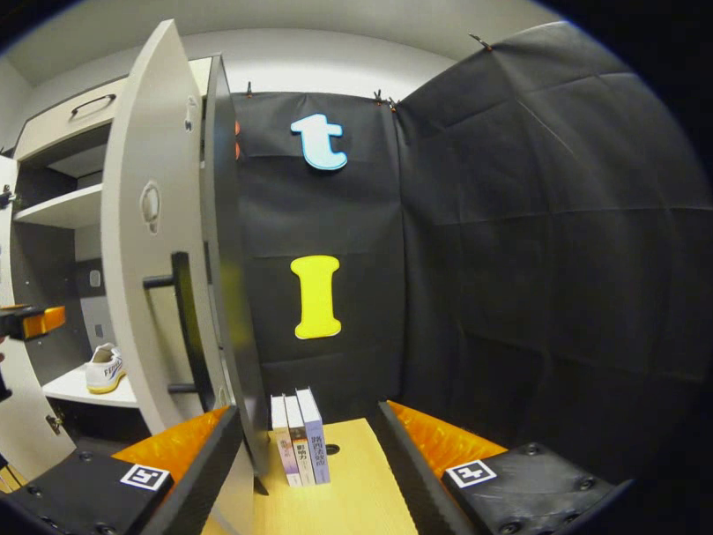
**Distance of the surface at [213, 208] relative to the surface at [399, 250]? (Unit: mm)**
818 millimetres

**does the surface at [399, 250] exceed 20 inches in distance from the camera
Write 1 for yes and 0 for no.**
1

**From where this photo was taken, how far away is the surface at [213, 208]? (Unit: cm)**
37.7 centimetres

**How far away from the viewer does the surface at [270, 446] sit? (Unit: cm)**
63.1 centimetres

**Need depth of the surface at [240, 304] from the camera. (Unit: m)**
0.524 metres

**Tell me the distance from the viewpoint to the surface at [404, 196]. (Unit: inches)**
43.1 inches

